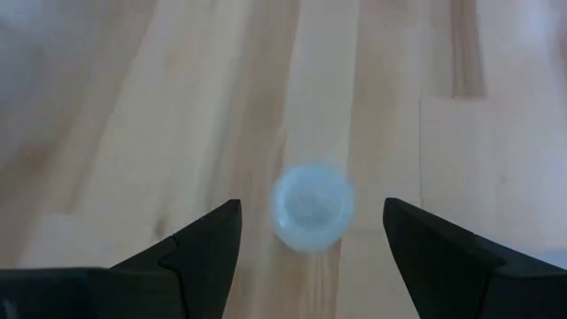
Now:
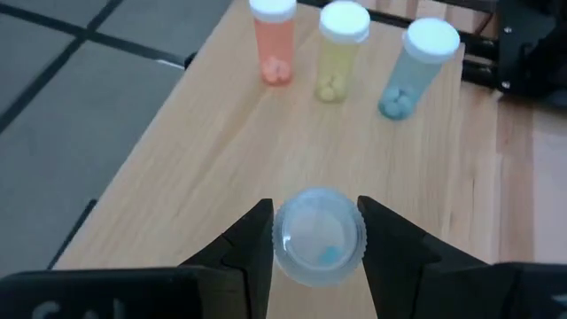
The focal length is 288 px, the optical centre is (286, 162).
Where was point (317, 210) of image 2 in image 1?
moved
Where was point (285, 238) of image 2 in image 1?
moved
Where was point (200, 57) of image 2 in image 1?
out of view
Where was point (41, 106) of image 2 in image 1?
out of view
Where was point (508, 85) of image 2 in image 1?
out of view
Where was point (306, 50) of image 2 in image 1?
out of view
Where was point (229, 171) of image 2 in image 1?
out of view
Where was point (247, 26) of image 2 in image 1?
out of view
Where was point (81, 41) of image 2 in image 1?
out of view
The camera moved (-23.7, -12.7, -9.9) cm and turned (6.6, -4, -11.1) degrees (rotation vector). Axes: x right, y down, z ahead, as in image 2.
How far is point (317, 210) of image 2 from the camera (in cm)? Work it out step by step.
Match in image 1: it moved, so can't triangulate
Estimated depth ≈ 9.5 cm
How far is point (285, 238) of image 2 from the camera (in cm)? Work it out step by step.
Match in image 1: it moved, so can't triangulate
Estimated depth ≈ 9.3 cm
